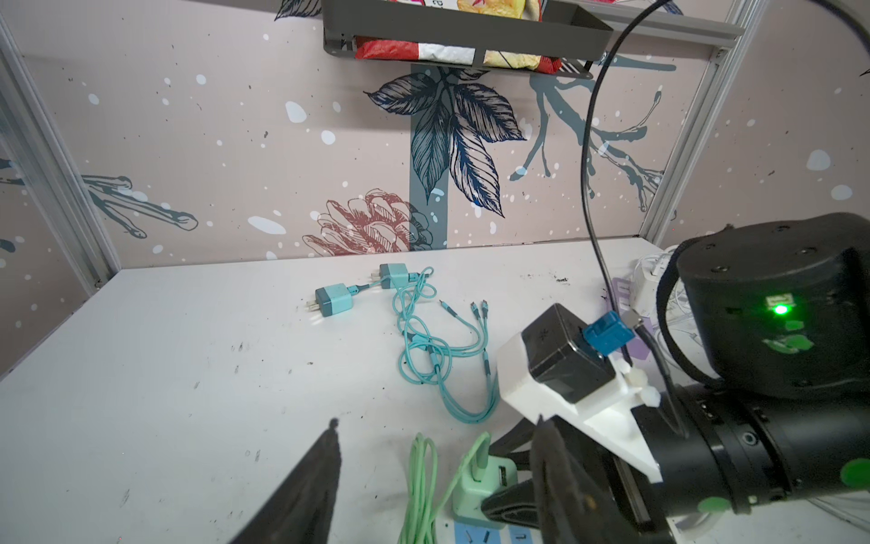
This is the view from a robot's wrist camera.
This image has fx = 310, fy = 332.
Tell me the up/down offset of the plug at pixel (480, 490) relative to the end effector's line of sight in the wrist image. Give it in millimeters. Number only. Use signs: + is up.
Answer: -126
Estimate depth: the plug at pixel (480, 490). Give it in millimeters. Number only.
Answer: 201
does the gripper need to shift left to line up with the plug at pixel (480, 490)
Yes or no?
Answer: No
